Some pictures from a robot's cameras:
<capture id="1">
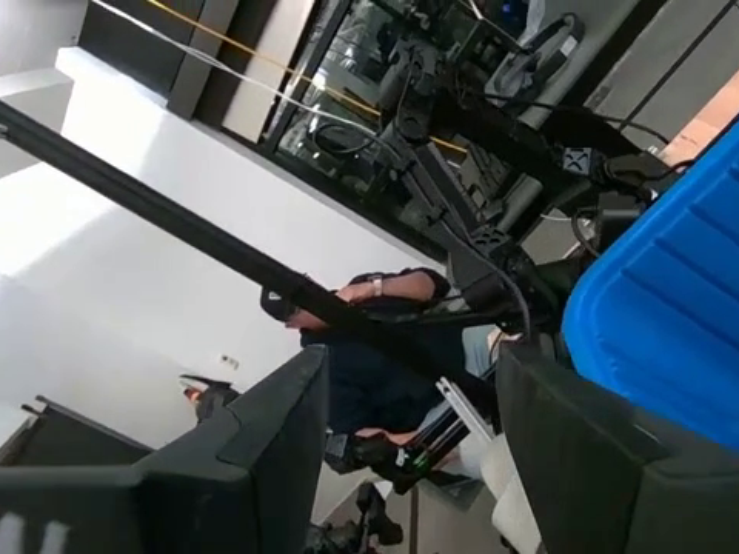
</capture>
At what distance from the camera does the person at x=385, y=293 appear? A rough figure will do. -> Somewhere near 1.7 m.
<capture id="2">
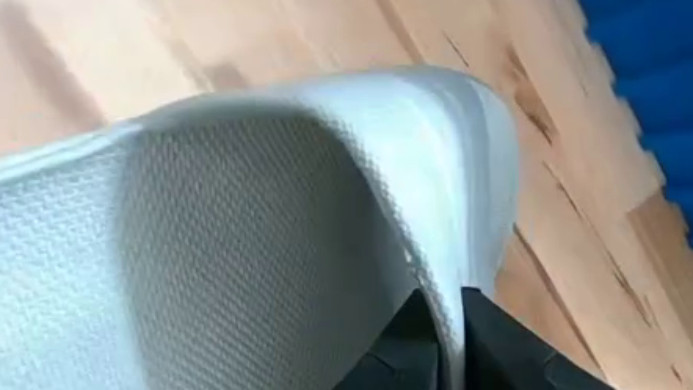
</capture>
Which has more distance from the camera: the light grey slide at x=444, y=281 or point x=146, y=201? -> Point x=146, y=201 is the farther one.
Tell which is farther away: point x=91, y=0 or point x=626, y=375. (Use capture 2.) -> point x=626, y=375
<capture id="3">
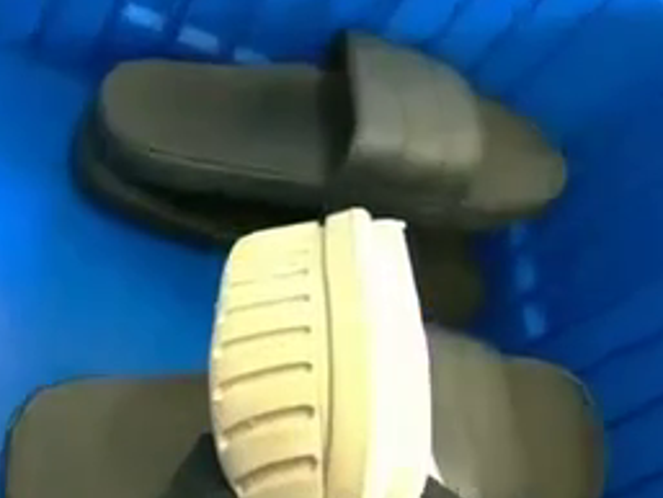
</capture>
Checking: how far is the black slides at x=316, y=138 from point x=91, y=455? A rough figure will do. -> It comes to 0.2 m.
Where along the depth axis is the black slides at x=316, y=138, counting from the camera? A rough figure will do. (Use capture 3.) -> The depth is 0.4 m.
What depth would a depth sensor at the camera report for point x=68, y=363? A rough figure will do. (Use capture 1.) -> 3.1 m from the camera.
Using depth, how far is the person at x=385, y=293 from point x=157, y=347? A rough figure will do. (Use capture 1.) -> About 2.1 m.
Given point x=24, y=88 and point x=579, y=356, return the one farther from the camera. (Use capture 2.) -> That's point x=579, y=356.
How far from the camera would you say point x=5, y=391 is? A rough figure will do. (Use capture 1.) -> The camera is 3.1 m from point x=5, y=391.
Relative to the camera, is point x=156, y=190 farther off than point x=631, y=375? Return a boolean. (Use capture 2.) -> False
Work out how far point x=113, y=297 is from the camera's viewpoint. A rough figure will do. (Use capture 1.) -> I'd estimate 3.1 m.
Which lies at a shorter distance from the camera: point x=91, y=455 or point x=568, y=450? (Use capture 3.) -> Point x=91, y=455, it seems.
